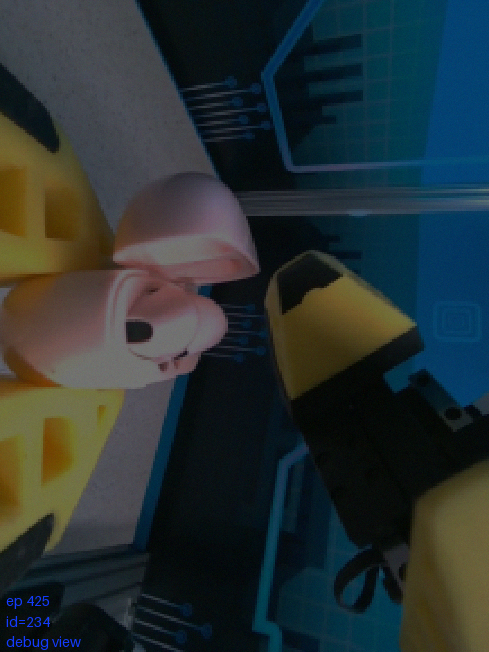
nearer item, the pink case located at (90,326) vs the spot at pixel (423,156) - The pink case located at (90,326).
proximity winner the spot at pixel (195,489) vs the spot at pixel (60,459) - The spot at pixel (60,459).
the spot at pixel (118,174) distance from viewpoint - 53 cm.
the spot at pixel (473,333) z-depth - 67 cm.
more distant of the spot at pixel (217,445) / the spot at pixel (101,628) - The spot at pixel (217,445).
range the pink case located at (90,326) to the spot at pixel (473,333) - 74 cm.
